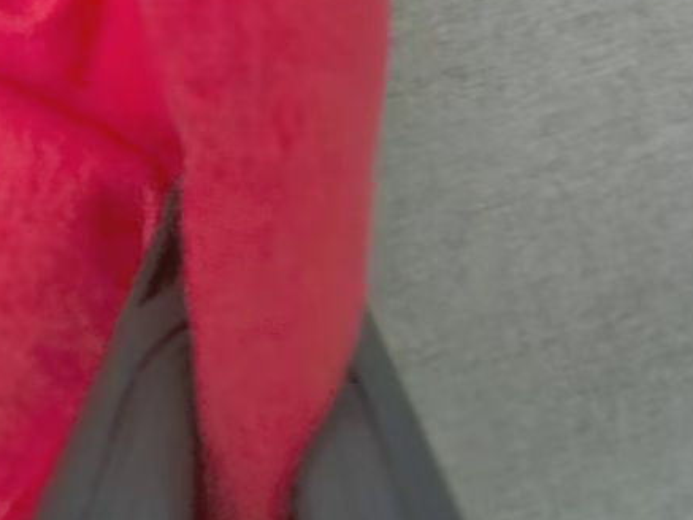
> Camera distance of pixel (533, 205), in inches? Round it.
7in
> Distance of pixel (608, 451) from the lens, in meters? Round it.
0.18m
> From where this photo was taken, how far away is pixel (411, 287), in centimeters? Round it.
17cm
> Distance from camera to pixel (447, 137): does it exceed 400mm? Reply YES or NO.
NO
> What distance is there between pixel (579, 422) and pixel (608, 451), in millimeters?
9mm
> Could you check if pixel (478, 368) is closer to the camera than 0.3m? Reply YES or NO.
YES
